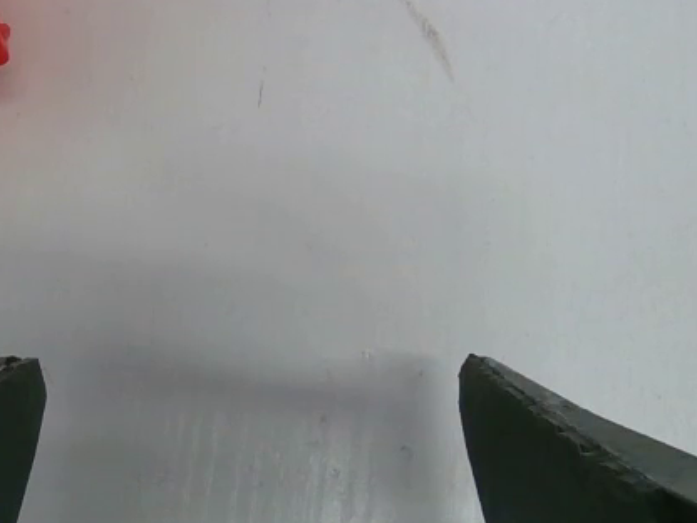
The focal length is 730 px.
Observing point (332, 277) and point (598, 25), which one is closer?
point (332, 277)

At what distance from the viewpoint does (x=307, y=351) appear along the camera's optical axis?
0.180m

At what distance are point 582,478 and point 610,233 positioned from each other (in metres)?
0.113

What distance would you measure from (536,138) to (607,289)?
0.144 feet

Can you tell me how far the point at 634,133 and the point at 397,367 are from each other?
9.2 cm

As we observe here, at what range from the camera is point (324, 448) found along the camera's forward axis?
175mm

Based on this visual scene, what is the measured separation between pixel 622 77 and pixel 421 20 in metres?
0.057

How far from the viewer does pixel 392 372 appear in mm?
182

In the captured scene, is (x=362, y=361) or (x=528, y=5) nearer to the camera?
(x=362, y=361)

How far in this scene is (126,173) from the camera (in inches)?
7.32

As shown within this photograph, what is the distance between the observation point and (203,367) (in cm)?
17.6

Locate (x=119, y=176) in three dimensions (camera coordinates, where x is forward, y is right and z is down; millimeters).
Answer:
(186, -61, -22)

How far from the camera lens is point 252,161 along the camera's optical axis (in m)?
0.192

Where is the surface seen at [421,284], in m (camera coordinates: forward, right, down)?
(0.189, 0.017, 0.006)

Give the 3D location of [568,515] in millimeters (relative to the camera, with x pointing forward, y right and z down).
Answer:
(101, 29, 34)

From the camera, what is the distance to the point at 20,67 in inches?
7.48

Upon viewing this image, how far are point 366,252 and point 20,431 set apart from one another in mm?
95

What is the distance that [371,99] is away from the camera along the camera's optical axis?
0.201 meters

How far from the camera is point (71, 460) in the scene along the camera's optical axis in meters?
0.167

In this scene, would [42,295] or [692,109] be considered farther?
[692,109]

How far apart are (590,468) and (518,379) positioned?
39mm
